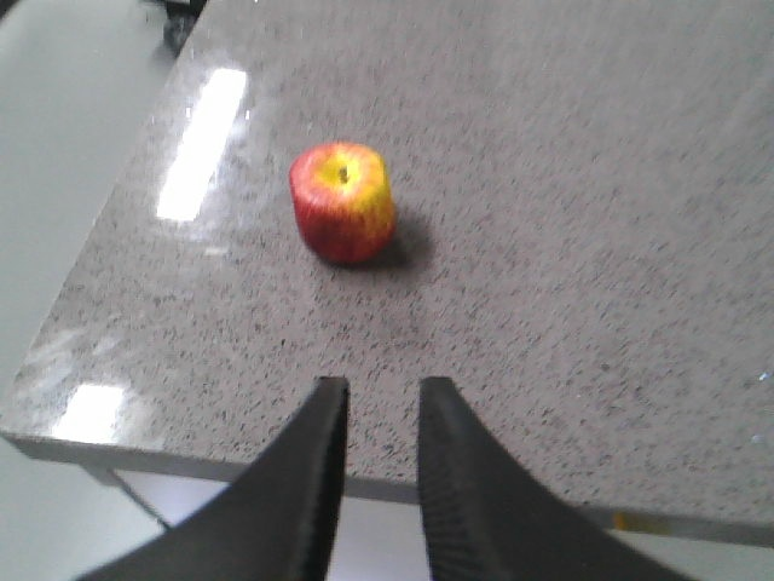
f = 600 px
A gripper closing on the apple needs an opening of about 6 cm.
